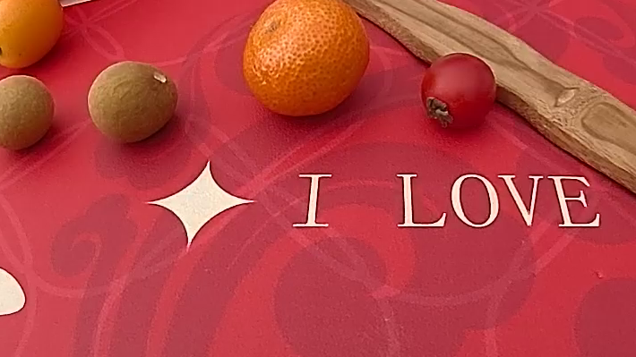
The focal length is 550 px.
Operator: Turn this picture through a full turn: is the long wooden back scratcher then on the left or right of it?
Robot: right
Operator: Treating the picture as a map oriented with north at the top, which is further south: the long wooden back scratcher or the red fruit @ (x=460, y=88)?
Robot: the red fruit
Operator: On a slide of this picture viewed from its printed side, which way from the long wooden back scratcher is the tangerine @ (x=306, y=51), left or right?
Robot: left
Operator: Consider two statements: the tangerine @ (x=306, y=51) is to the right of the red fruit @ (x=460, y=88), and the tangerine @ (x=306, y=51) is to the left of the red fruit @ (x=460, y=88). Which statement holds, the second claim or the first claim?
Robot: the second claim
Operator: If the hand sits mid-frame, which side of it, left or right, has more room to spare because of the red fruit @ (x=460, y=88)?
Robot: left
